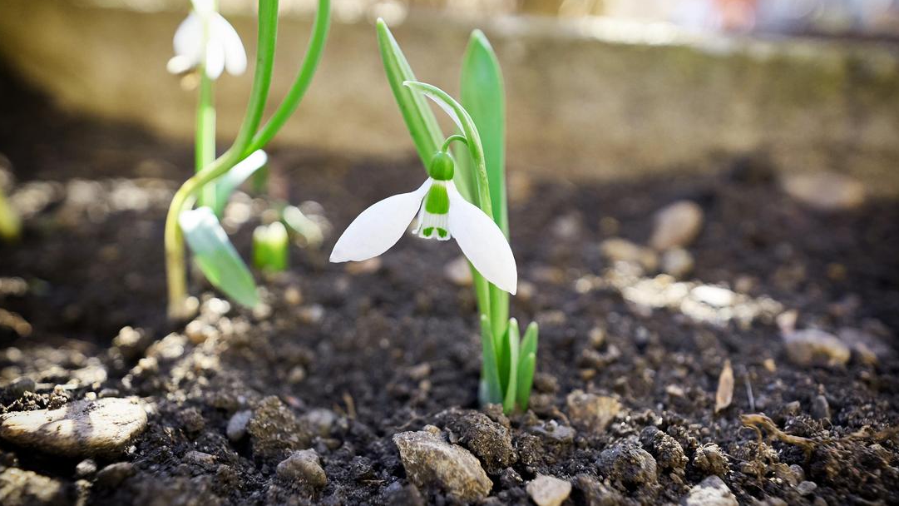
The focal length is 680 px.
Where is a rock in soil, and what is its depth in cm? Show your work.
Location: (442, 465)
Edge pixels: (393, 436), (489, 493)
Apparent size = √((489 − 393)² + (493 − 436)²) = 112 px
Physical size ≈ 2.2 cm
Depth = focal length × physical size / apparent size = 680 × 2.2 / 112 = 13.4 cm
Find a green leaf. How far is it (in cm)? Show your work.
Location: (486, 116)
Edge pixels: (474, 30), (504, 234)
Apparent size = √((504 − 474)² + (234 − 30)²) = 206 px
Physical size ≈ 4.7 cm
Depth = focal length × physical size / apparent size = 680 × 4.7 / 206 = 15.5 cm
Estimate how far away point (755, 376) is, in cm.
16.9
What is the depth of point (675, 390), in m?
0.163
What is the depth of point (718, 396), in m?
0.162
